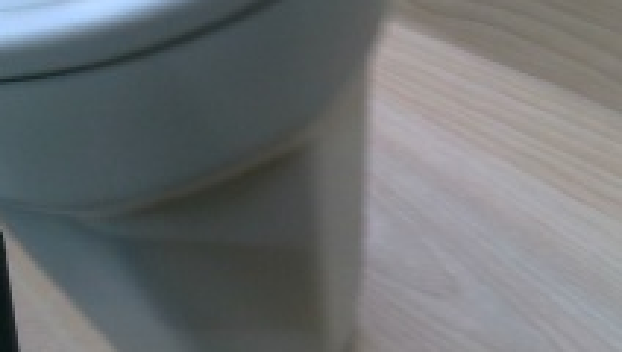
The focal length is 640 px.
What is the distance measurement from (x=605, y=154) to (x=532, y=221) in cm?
4.1

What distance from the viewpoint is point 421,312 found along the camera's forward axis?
0.196 m

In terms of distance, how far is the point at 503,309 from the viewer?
19.4 cm

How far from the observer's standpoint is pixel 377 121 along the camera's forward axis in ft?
0.820

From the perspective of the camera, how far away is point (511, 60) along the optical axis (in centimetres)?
26.6

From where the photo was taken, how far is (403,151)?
0.239 m

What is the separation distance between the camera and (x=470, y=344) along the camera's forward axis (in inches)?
7.38

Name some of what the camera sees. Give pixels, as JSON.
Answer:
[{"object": "cup", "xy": [133, 142]}]

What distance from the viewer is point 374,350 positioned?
188mm

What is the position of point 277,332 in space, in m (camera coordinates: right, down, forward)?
(-0.009, 0.040, 0.161)

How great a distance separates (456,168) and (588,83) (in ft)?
0.220

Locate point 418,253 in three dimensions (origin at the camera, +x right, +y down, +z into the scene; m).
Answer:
(0.034, 0.025, 0.209)

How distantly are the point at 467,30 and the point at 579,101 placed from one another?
0.191ft

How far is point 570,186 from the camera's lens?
22.2cm
